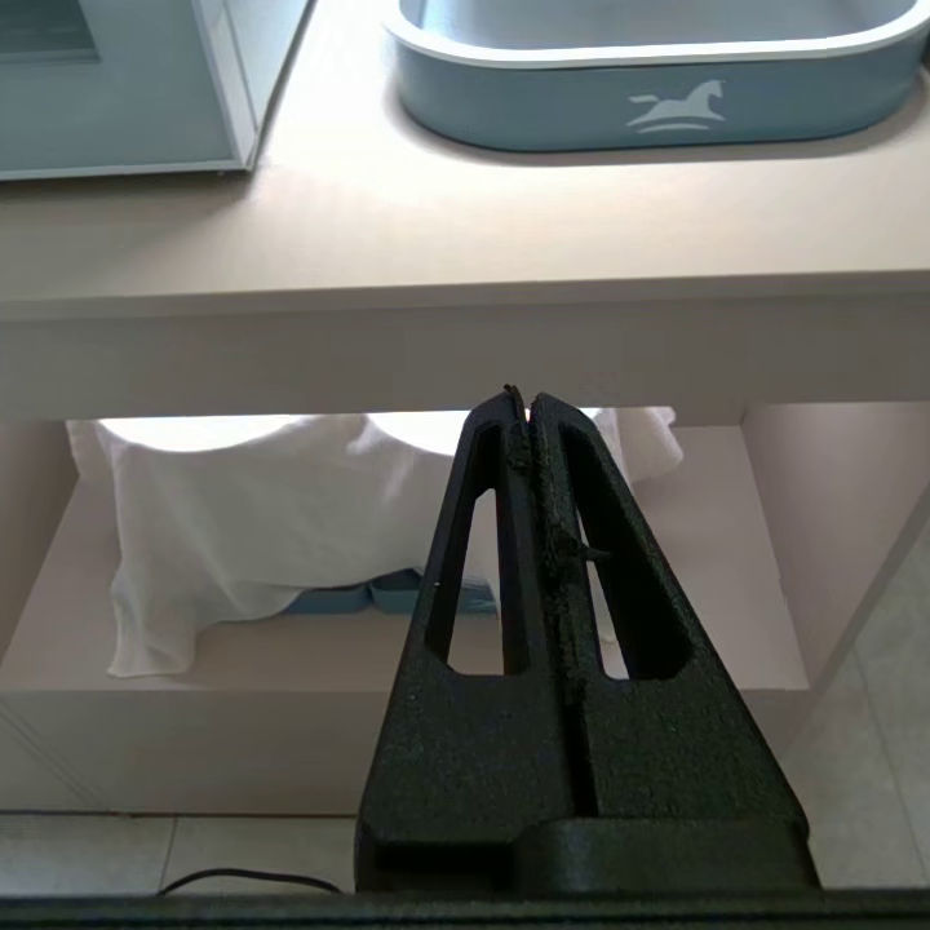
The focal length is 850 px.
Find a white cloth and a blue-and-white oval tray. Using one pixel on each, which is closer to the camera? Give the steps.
White cloth: pixel (234, 516), depth ~ 76.3 cm
Blue-and-white oval tray: pixel (660, 89), depth ~ 48.1 cm
Compare the depths: 48.1 < 76.3
Answer: blue-and-white oval tray
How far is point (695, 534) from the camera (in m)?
0.917
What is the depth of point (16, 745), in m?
0.957
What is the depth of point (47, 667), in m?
0.867
